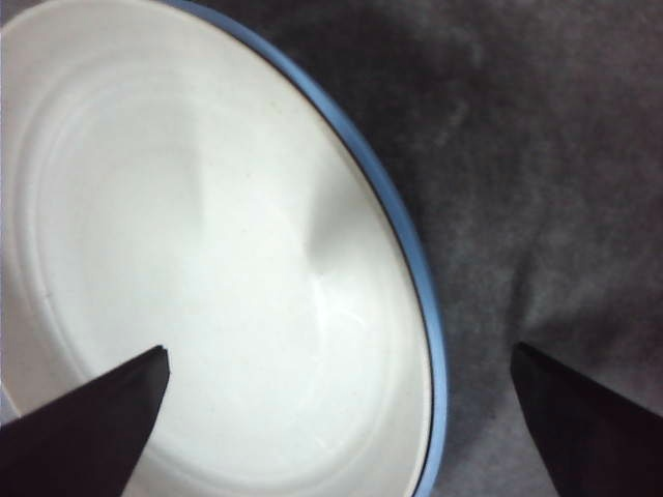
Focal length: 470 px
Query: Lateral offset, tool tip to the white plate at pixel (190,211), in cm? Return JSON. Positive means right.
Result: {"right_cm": -5.4}
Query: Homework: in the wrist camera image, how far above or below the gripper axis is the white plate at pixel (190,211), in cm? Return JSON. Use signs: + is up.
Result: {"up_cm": 2.4}
